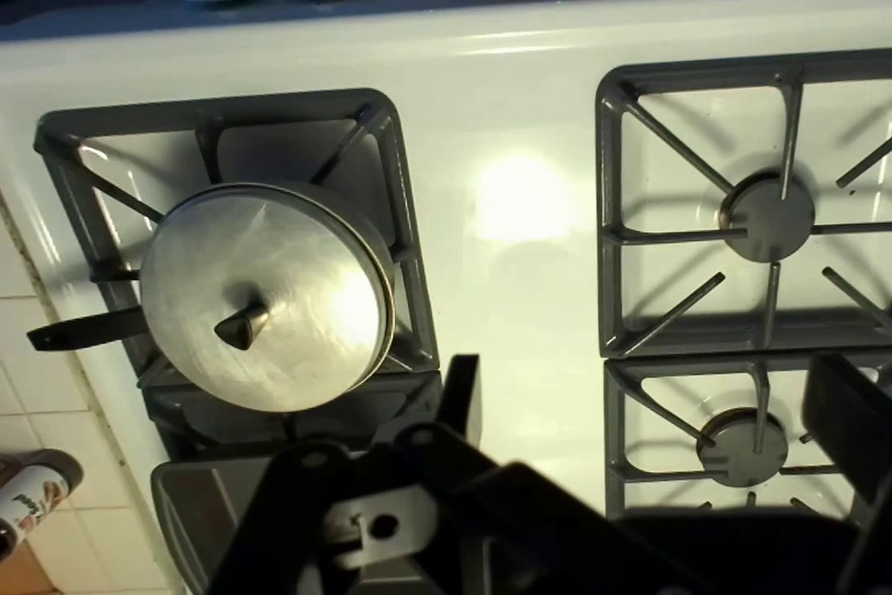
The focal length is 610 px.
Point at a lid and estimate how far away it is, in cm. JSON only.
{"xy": [289, 339], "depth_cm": 39.7}
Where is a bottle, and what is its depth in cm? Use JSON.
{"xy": [37, 496], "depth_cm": 51.9}
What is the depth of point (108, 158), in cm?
45.9
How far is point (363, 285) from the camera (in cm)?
38.7
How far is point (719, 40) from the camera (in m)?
0.411
